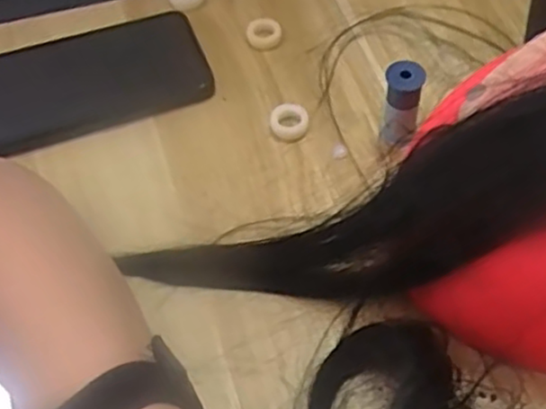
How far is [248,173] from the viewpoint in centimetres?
39.8

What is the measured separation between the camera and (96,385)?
0.24 metres

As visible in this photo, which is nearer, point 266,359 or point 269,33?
point 266,359

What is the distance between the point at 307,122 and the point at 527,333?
0.648ft

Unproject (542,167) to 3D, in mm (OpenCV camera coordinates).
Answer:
(104, -14, 243)

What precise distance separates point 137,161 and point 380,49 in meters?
0.17

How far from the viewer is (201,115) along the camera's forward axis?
43.0cm

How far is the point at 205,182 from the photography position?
39.9cm

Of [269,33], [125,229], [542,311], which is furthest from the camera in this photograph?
[269,33]

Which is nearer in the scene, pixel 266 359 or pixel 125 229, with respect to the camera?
pixel 266 359

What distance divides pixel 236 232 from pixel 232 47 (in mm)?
147

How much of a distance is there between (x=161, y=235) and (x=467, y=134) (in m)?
0.18

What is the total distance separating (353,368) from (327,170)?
127mm

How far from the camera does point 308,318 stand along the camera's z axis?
339mm

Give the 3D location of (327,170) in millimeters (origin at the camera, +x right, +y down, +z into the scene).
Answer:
(34, -20, 397)

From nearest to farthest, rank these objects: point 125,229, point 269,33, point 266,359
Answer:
point 266,359, point 125,229, point 269,33

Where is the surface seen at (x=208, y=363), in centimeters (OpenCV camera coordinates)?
(-3.1, 7.9, 33.4)

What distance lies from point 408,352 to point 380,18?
0.25 m

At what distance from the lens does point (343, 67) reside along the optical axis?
0.44 metres

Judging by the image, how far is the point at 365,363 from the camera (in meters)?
0.32

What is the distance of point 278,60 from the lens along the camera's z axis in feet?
1.47

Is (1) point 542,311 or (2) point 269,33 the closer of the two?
(1) point 542,311

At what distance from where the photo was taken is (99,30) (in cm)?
46.7
